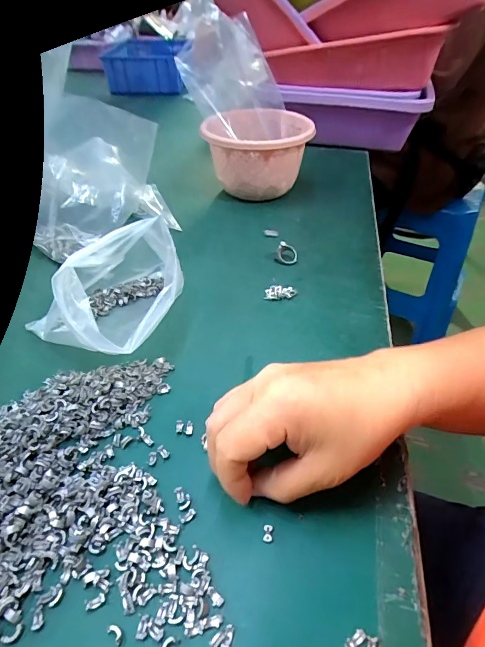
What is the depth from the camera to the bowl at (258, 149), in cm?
53.7
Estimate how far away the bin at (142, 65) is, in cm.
106.5
